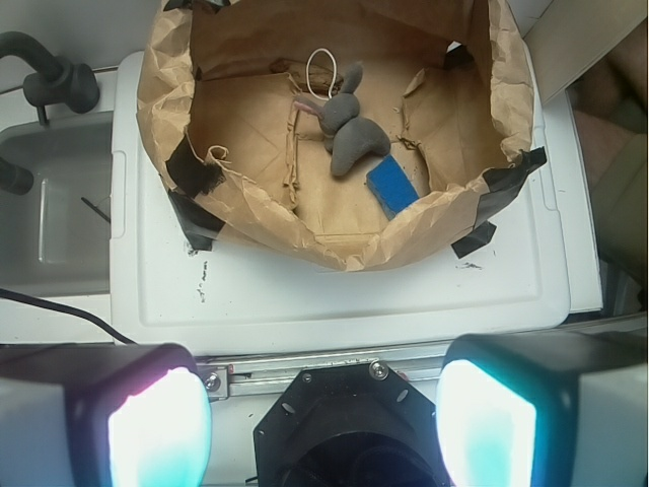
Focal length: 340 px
Say the depth of the gray animal located at column 348, row 130. In cm, please. A rough figure will do.
=> 30
Give me the depth of the surface at column 373, row 190. In cm, please. A rough figure will do.
=> 31
How far is it from the gray animal located at column 348, row 130 over to the surface at column 373, row 190? In cm, please. A rough figure will do.
=> 6
Estimate depth: the surface at column 361, row 279. In cm, please. A rough figure will do.
=> 33
Tell me the distance from the viewpoint to the surface at column 328, row 205. In cm, please. A rough figure will do.
=> 32
How far back from the lens is the surface at column 418, row 60? In cm, please. A rough figure will do.
=> 32
The surface at column 256, row 87 — depth? In cm, please. A rough figure will do.
=> 33
